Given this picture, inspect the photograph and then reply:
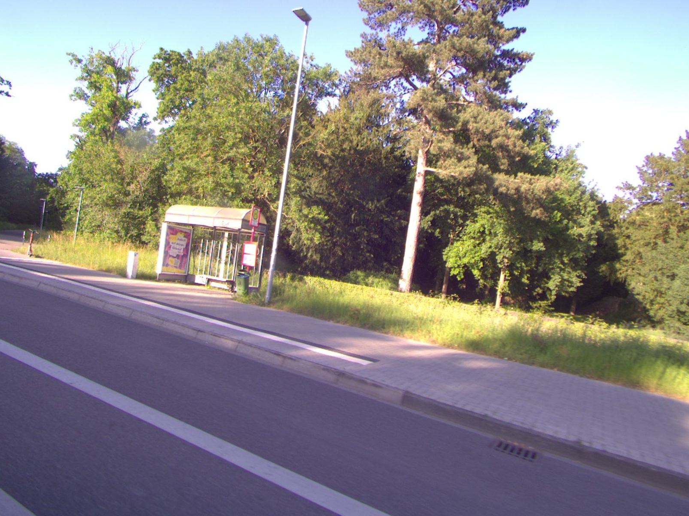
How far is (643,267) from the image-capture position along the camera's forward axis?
34.5 meters

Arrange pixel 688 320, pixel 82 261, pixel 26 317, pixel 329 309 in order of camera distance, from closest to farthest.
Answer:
pixel 26 317 → pixel 329 309 → pixel 82 261 → pixel 688 320

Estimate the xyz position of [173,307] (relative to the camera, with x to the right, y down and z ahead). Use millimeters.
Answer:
(-4090, 1133, 9954)

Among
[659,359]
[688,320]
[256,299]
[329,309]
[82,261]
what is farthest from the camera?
[688,320]

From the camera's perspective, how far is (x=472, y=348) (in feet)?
32.3

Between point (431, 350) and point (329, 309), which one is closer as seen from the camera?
point (431, 350)

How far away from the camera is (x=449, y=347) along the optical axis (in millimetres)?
10027

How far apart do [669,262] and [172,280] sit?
105ft

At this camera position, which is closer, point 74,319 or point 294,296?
point 74,319

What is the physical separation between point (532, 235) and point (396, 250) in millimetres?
12373

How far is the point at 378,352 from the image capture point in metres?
8.03

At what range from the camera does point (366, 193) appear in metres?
41.2

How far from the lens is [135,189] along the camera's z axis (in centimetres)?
2882

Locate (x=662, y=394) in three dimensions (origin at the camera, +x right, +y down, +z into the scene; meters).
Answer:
(5.86, 2.43, 8.05)

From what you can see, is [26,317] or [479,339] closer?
[26,317]

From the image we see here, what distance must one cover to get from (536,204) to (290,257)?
87.0ft

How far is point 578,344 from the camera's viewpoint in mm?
9932

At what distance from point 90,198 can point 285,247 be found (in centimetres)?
2271

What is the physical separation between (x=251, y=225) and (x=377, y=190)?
94.7ft

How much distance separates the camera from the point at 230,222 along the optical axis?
46.6 ft

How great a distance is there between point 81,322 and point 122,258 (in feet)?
42.6

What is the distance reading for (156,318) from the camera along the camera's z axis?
27.1 ft

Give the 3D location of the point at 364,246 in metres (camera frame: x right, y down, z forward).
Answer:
(1.83, -1.03, 39.16)
